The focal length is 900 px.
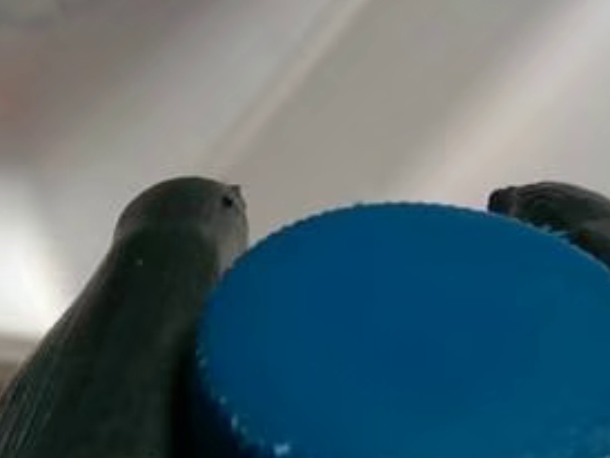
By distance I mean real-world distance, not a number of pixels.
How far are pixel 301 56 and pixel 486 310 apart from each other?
30.3cm

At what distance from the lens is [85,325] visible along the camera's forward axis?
2.67 inches

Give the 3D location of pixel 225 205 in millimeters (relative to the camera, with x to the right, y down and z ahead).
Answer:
(-7, -2, 85)

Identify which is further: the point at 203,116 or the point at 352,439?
the point at 203,116

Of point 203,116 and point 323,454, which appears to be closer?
point 323,454

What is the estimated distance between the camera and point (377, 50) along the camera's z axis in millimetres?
291

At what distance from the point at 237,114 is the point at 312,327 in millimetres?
318

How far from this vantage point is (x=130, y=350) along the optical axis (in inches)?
2.57

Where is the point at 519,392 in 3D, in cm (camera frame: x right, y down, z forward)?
(1.4, 1.0, 6.0)

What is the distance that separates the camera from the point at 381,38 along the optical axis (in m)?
0.291

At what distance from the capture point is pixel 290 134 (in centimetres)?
31.1

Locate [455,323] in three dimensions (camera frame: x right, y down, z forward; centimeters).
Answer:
(1.0, 0.6, 6.4)

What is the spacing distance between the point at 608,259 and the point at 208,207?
3.5cm

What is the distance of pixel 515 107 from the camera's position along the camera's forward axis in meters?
0.290

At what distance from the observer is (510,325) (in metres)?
0.064

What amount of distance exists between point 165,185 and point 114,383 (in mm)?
28

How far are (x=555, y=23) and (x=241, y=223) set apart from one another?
0.222 metres

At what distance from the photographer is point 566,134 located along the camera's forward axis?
278 millimetres

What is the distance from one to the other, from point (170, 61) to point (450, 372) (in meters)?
0.369

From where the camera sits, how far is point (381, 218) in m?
0.072

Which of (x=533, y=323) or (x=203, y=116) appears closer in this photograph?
(x=533, y=323)
